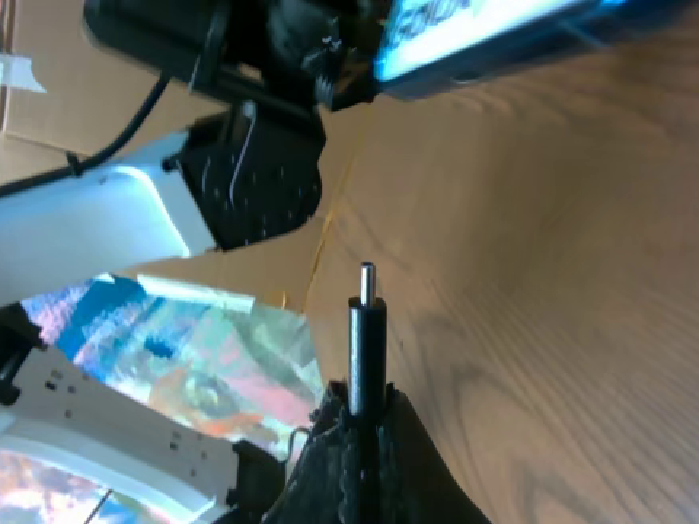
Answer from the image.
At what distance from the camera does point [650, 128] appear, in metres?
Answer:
Roughly 0.262 m.
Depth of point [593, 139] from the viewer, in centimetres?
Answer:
Roughly 30.1 cm.
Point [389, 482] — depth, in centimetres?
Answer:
Roughly 7.0 cm.
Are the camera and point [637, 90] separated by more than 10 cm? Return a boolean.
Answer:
True
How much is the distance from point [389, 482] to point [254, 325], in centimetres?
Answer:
Roughly 93.9 cm.
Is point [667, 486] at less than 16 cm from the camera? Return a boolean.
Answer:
False
